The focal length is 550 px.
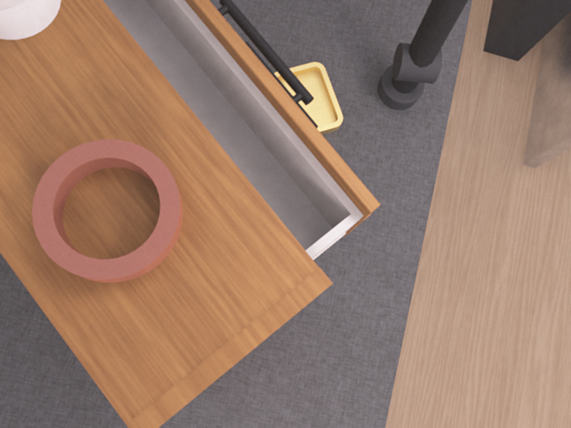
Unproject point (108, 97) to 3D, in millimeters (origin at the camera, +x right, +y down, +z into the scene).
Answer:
(-143, -94, 442)

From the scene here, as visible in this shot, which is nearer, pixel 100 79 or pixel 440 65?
pixel 100 79

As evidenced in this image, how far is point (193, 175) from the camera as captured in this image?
434 mm

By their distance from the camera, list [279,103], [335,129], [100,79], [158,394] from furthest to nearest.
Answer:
1. [335,129]
2. [279,103]
3. [100,79]
4. [158,394]

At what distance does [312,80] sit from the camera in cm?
86.7

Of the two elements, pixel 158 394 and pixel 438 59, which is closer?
pixel 158 394

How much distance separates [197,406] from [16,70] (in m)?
0.499

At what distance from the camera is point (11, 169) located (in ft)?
1.384

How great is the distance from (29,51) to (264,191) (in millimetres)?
243

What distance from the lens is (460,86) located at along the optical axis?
67.76 inches

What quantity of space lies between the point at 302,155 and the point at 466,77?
1.414 metres

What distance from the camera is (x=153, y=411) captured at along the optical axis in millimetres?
394

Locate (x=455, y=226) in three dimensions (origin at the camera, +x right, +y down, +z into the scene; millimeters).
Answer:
(503, 37, 1621)

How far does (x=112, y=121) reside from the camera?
1.436ft

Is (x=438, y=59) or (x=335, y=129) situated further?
(x=335, y=129)

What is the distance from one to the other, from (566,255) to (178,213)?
1.541 meters

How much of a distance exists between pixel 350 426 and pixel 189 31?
0.558 m

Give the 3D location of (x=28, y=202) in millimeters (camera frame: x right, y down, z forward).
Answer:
(-195, -9, 418)

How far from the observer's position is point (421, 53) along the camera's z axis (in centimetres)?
74.2

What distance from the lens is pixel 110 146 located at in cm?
40.8

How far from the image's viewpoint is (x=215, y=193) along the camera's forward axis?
43.3 centimetres

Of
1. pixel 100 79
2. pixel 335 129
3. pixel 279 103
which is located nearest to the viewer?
pixel 100 79

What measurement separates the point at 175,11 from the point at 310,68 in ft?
1.197
